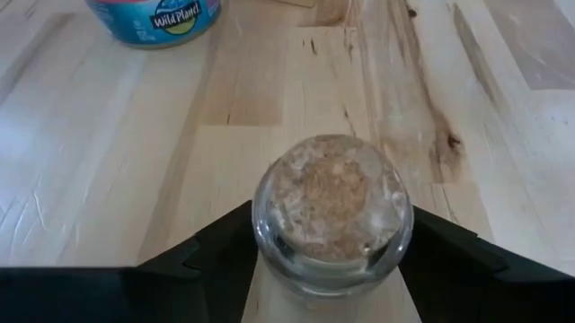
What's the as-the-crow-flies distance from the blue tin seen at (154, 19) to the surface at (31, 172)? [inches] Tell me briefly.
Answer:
Around 4.1 inches, point to point.
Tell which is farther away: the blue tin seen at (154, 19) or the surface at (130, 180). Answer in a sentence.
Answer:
My answer is the blue tin seen at (154, 19).
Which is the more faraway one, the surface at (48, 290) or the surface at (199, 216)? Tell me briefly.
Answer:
The surface at (199, 216), I'd say.
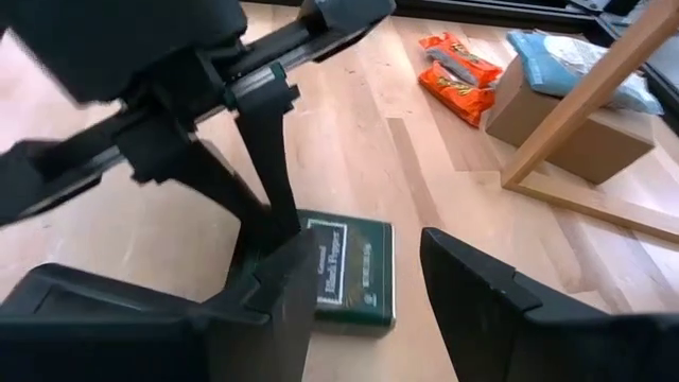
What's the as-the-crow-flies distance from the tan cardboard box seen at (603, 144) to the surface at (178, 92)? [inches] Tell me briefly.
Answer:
Around 11.4 inches, point to point.
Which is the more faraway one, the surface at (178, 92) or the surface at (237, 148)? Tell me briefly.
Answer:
The surface at (237, 148), I'd say.
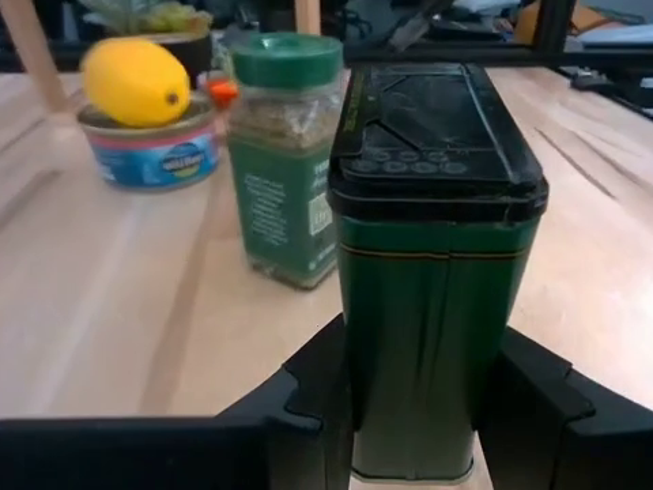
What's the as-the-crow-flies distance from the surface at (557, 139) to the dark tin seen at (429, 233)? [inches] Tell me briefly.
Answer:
Around 14.8 inches, point to point.
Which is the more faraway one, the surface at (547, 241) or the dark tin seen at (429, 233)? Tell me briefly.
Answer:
The surface at (547, 241), I'd say.
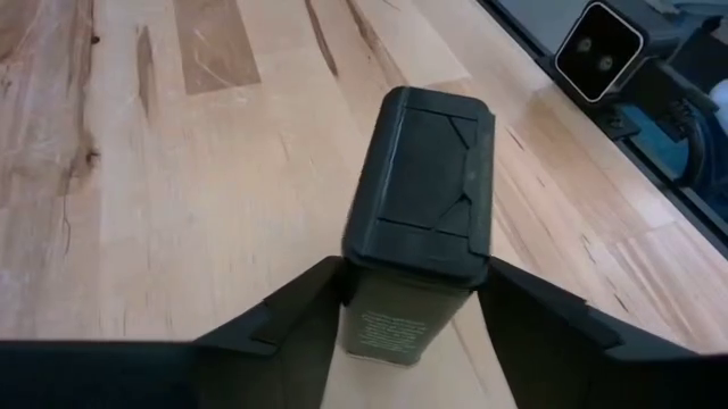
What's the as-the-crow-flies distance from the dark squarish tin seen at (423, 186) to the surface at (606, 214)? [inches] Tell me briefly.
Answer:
Around 6.0 inches, point to point.
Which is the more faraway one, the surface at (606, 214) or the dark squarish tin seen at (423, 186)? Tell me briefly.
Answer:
The surface at (606, 214), I'd say.
